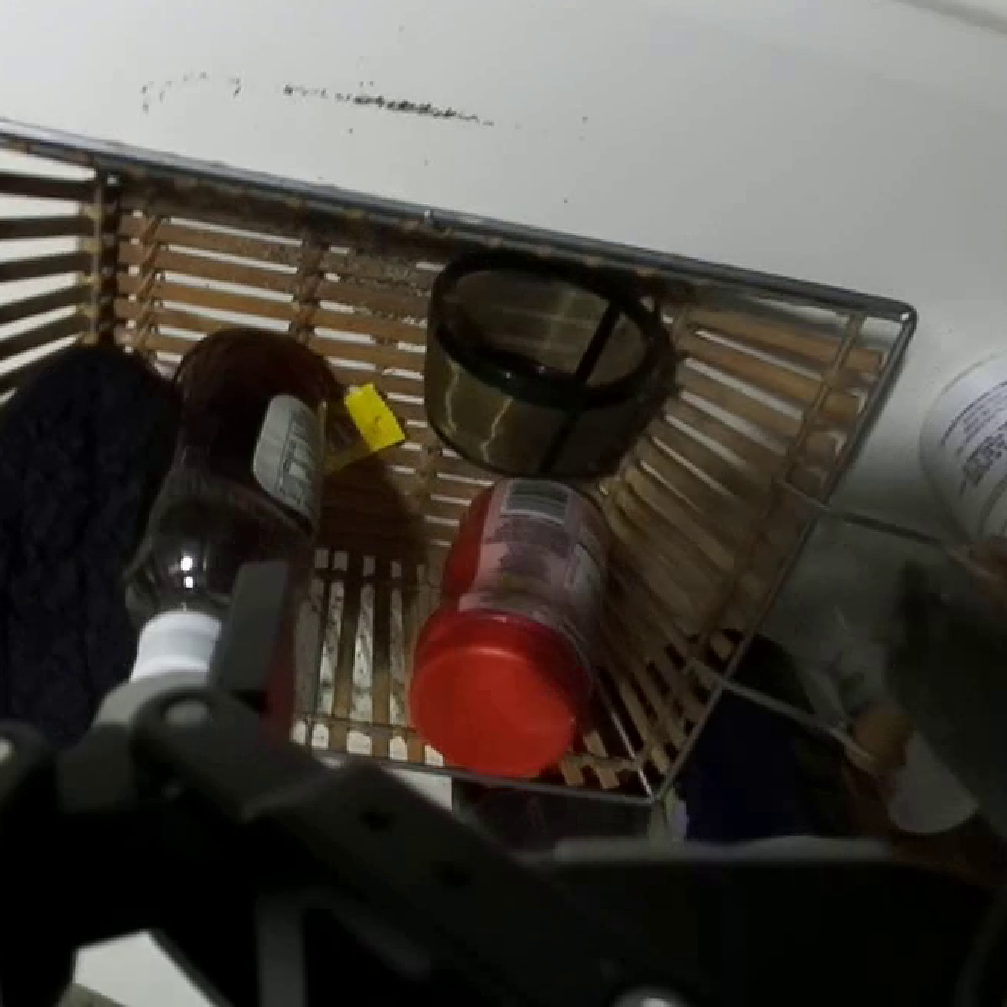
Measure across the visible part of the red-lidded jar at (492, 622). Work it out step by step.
True size ≈ 6.3 cm
Edge pixels: (434, 613), (596, 640)
Apparent size = √((596 − 434)² + (640 − 613)²) = 164 px
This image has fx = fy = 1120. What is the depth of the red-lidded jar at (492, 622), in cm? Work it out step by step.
Distance from the camera = focal length × true size / apparent size = 1120 × 6.3 / 164 = 43.0 cm
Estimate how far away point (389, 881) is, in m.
0.084
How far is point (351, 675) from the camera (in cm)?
51.7
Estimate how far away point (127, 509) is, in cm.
44.7
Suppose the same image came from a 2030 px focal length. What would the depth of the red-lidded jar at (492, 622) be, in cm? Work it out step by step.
Distance from the camera = focal length × true size / apparent size = 2030 × 6.3 / 164 = 78.0 cm
